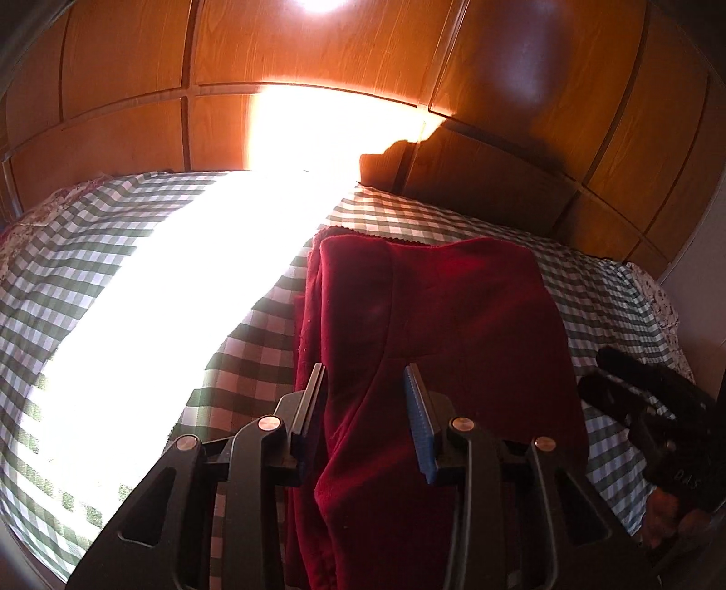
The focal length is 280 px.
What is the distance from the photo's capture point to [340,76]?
294mm

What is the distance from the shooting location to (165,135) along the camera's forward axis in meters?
0.326

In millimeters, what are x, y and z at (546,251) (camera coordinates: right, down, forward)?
(346, -98, 429)

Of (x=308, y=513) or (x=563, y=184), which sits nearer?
(x=308, y=513)

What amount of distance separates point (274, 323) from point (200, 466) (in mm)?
174

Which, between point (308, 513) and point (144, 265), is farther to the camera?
point (144, 265)

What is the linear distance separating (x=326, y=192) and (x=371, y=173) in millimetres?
90

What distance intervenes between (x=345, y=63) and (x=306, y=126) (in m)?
0.116

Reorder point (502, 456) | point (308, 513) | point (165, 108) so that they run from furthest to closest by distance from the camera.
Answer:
1. point (165, 108)
2. point (308, 513)
3. point (502, 456)

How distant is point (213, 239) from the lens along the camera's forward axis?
26.7 cm

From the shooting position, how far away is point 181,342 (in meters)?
0.189

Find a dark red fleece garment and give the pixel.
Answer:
[454,318]

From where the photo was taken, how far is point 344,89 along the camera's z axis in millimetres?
311

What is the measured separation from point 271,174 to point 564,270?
0.522 meters

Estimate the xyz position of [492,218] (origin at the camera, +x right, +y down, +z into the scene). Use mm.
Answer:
(251, -163, 473)

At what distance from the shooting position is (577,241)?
50.1cm

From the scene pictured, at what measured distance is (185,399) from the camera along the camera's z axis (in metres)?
0.163

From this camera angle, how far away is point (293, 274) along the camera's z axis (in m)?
0.261
